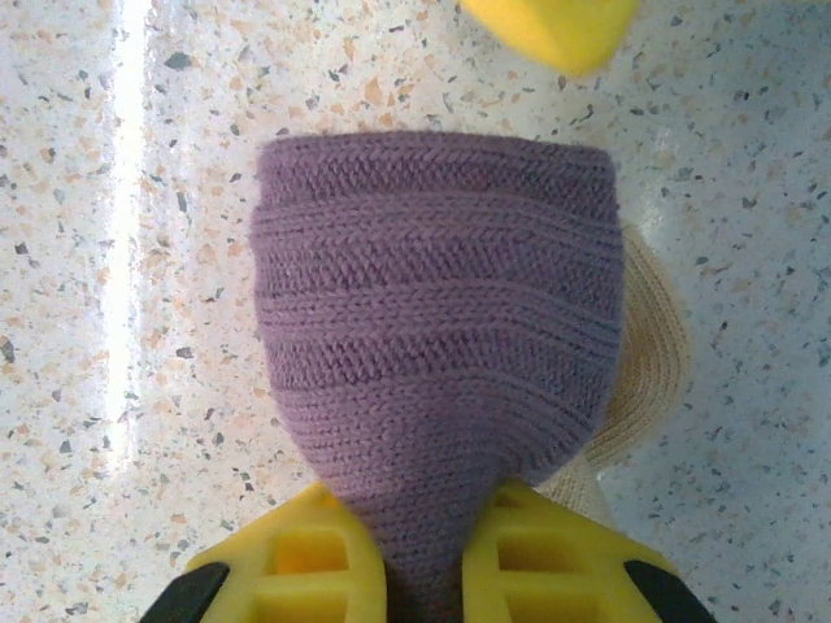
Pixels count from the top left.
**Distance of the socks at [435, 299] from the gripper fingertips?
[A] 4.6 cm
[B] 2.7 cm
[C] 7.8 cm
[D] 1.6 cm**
A

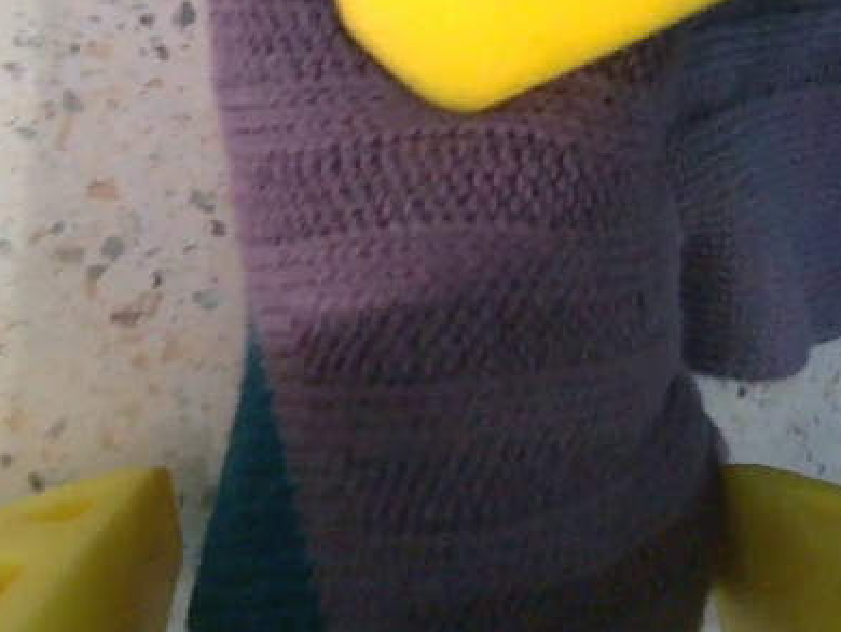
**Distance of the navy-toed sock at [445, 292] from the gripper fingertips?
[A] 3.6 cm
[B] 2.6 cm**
A

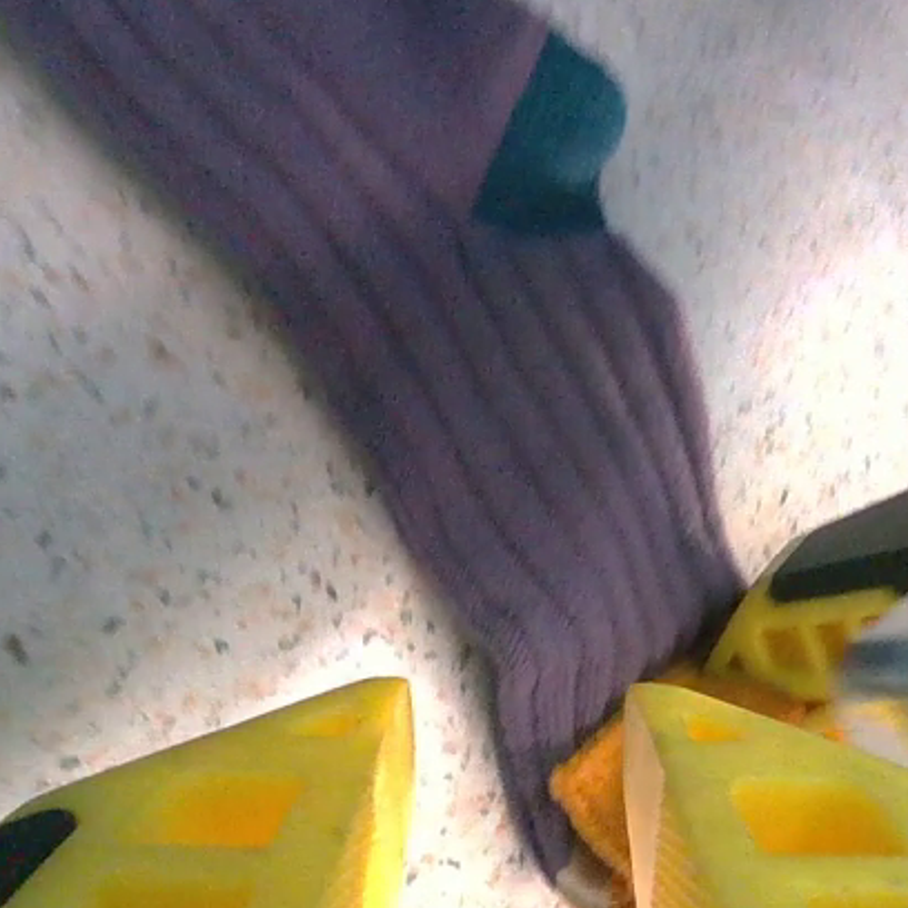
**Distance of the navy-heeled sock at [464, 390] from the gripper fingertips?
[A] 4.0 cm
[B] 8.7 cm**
B

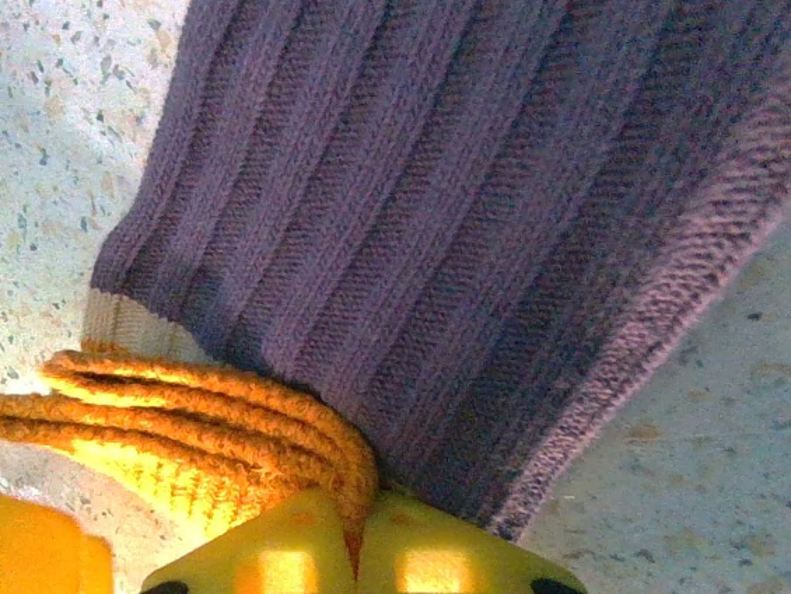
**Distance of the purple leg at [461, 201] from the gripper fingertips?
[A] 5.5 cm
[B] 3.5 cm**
A

